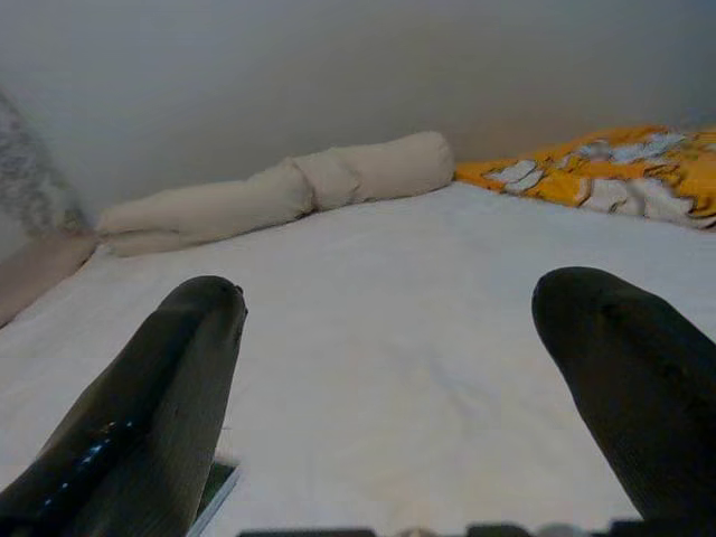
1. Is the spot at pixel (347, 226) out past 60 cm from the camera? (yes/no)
Yes
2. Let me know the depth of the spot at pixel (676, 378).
About 6.5 cm
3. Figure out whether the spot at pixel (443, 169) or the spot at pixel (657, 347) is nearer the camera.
The spot at pixel (657, 347)
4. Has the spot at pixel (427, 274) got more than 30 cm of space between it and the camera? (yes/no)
Yes
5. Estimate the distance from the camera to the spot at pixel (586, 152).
About 102.8 cm
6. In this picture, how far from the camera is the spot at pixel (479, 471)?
About 32.7 cm
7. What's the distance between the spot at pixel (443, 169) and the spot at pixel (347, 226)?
About 29.4 cm
